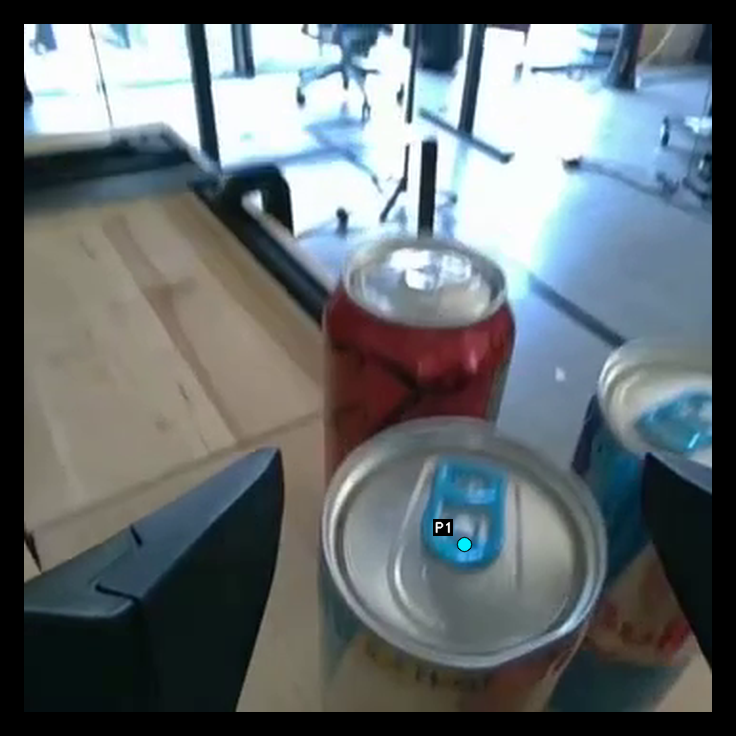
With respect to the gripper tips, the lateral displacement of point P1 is 0.003 metres left.
